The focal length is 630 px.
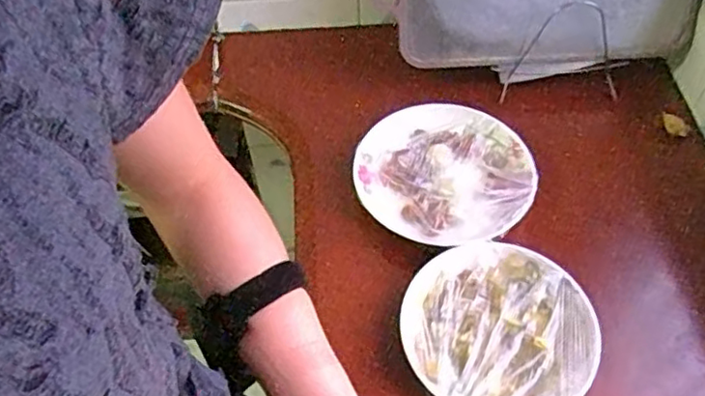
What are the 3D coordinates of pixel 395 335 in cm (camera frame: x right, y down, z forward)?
(4.1, 13.1, 60.3)

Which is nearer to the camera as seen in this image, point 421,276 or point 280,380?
point 280,380

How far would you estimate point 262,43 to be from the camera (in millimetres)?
875

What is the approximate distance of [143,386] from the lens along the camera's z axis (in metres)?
0.251

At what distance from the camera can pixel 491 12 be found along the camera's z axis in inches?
29.16

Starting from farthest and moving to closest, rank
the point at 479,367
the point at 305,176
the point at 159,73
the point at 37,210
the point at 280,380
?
the point at 305,176
the point at 479,367
the point at 280,380
the point at 159,73
the point at 37,210

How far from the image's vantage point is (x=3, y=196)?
7.68 inches

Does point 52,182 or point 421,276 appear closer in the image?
point 52,182

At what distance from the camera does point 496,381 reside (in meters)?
0.562

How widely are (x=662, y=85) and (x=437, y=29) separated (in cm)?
29.4

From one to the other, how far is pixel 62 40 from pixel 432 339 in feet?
1.478

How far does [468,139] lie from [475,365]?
269mm

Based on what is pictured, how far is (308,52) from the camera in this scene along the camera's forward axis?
2.878 feet

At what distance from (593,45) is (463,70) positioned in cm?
15.9

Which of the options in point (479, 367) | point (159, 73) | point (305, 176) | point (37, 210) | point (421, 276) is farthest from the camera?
point (305, 176)

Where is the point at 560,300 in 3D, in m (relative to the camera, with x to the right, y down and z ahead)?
(0.200, 0.099, 0.606)

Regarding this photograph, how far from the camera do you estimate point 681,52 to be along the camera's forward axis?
2.588 feet

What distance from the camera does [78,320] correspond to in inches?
8.35

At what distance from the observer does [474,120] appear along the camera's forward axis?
73.3 centimetres

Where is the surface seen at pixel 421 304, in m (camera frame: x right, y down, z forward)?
(0.066, 0.103, 0.608)

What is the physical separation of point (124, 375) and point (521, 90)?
26.15 inches

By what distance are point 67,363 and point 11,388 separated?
18 millimetres

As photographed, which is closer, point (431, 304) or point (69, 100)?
point (69, 100)
